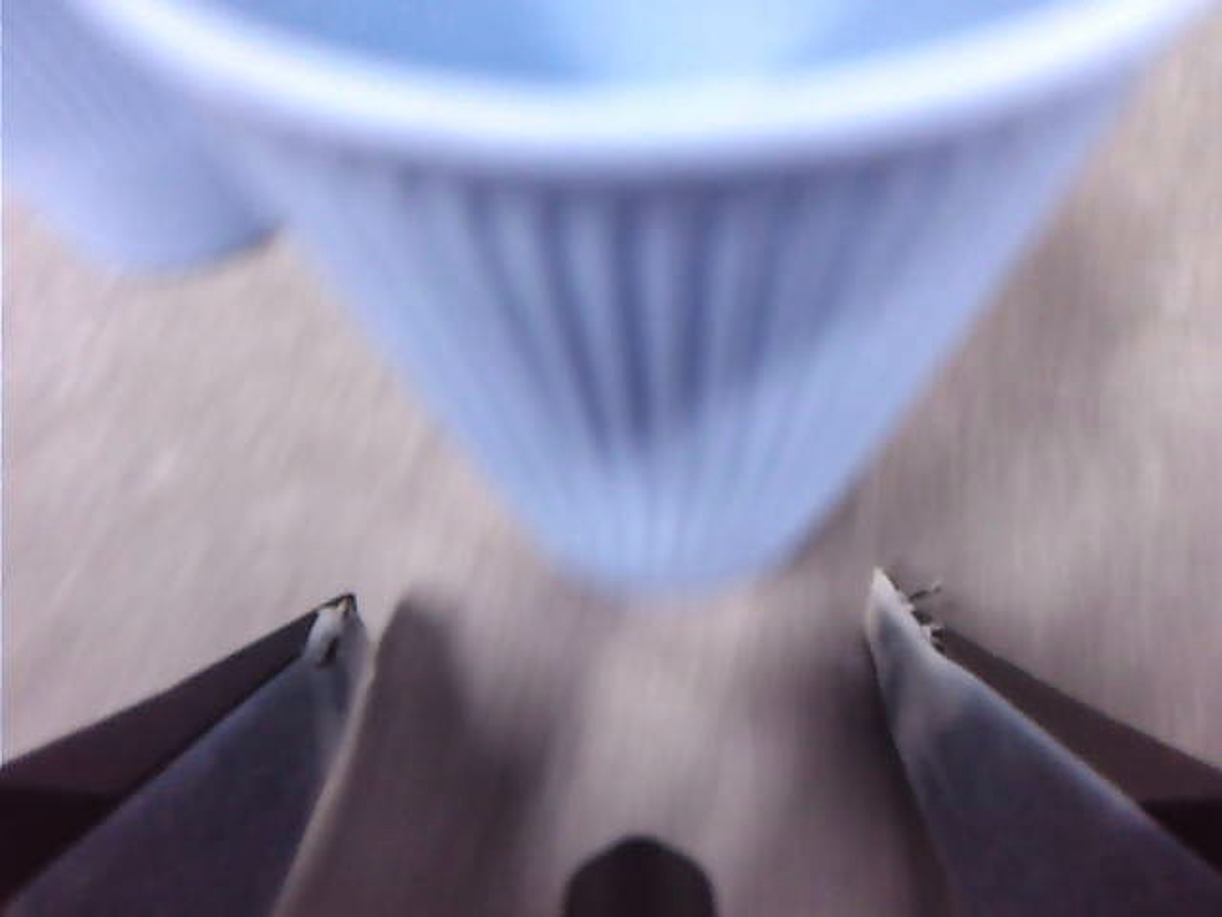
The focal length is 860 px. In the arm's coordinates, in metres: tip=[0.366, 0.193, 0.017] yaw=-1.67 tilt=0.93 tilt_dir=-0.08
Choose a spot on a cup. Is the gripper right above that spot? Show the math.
Cup: pixel (650, 383)
Spot straight below the gripper: (625, 621)
Offset right in the image: about 0.004 m
Offset up in the image: about -0.008 m (measured parallel to the ground, though from here the point appears above the landing spot)
Image right, in the arm's axes = (cos(yaw), sin(yaw)) = (cos(-1.67), sin(-1.67)) = (-0.099, -0.995)
Image up, in the arm's axes = (-sin(yaw), cos(yaw)) = (0.995, -0.099)
Move = offset right * image right + offset up * image up = 0.004 * (-0.099, -0.995) + (-0.008) * (0.995, -0.099) = (-0.008, -0.003) m
Target = tip + move = (0.366, 0.193) + (-0.008, -0.003) = (0.358, 0.190) m
Distance to move = sqrt((-0.008)^2 + (-0.003)^2) = 0.009 m
Lined up (within 0.02 m)? 0.009 < 0.02, so yes
